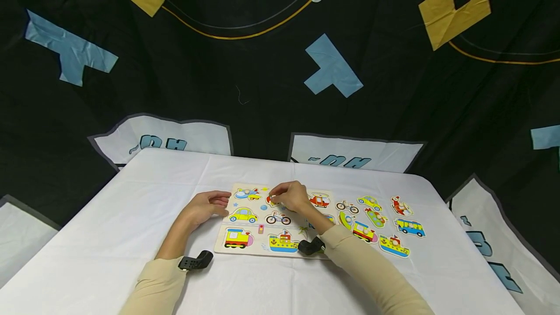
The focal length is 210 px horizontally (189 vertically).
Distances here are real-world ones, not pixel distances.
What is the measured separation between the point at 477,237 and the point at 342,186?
1.186ft

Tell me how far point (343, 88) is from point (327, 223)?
36.2 centimetres

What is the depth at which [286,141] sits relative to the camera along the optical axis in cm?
66.4

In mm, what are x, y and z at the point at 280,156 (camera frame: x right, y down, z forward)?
(-20, -3, 723)

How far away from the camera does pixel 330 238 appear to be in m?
0.420

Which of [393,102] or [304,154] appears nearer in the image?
[393,102]

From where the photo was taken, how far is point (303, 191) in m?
0.533

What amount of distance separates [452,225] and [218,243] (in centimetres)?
63.0

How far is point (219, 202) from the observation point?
0.564 meters

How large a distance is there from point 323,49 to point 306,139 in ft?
0.930

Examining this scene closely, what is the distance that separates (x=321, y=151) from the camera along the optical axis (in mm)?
708

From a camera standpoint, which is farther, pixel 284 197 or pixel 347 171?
pixel 347 171

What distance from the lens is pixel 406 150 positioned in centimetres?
69.1

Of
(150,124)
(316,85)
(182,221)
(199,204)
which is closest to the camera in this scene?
(182,221)

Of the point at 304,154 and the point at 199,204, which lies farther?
the point at 304,154

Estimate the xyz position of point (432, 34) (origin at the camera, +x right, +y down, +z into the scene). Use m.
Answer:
(0.305, -0.285, 0.443)

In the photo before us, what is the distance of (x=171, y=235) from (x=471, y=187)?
2.435ft

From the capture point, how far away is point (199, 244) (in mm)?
475

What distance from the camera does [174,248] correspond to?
396mm

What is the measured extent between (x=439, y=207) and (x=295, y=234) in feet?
1.516

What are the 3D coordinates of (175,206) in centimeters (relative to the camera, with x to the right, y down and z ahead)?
(-28.4, 14.3, 54.8)

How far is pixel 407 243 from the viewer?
537 mm

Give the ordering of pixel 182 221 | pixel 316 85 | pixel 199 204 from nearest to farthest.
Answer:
1. pixel 182 221
2. pixel 199 204
3. pixel 316 85
